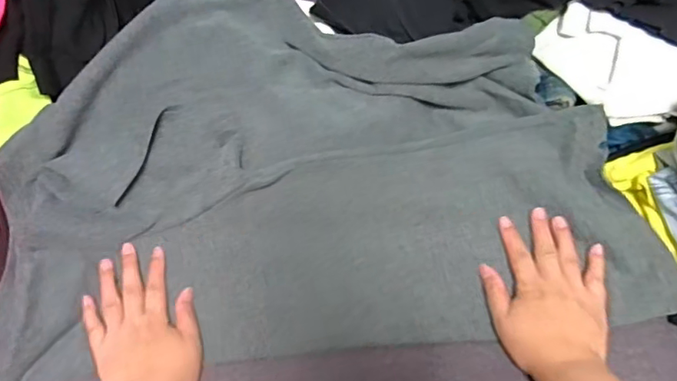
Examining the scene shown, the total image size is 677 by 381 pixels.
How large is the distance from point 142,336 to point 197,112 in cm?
25.6

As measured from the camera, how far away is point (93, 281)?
53.9 centimetres

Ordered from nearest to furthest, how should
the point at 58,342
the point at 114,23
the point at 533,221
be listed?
the point at 58,342 → the point at 114,23 → the point at 533,221

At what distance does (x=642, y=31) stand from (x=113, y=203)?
63.0 cm

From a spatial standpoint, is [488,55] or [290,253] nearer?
[290,253]

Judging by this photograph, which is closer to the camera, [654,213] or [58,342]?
[58,342]

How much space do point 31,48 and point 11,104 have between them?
7.0 cm

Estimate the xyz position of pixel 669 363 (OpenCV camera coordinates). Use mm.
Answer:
(306, 163, 568)

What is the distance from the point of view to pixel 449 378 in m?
0.555

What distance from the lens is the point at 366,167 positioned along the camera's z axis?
60.8 centimetres

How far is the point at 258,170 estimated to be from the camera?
590 mm

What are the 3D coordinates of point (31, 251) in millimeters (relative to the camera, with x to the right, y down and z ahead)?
(-314, 63, 498)

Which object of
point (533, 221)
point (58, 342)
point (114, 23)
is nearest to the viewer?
point (58, 342)

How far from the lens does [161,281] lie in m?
0.562

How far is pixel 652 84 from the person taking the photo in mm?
652

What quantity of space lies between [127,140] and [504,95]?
448 mm

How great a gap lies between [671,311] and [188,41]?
1.858ft

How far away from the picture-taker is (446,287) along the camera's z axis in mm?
603

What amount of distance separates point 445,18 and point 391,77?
5.18 inches

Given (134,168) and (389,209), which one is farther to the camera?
(389,209)

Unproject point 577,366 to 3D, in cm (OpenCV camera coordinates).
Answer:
(21.1, 16.0, 53.2)

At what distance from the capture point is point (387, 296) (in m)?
0.580

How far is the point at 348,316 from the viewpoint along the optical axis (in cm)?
56.2
